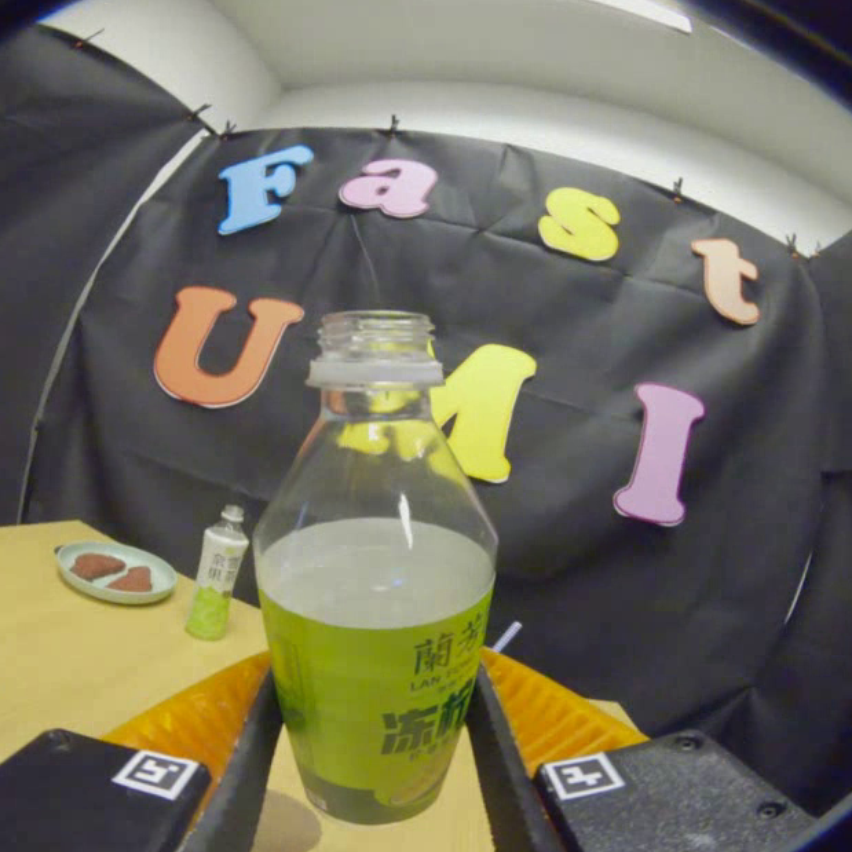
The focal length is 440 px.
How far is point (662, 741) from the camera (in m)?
0.067
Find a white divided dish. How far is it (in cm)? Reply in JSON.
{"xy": [66, 552], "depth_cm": 59.4}
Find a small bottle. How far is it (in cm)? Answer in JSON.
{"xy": [372, 538], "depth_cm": 9.7}
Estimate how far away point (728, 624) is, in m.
0.600
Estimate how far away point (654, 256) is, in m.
0.694
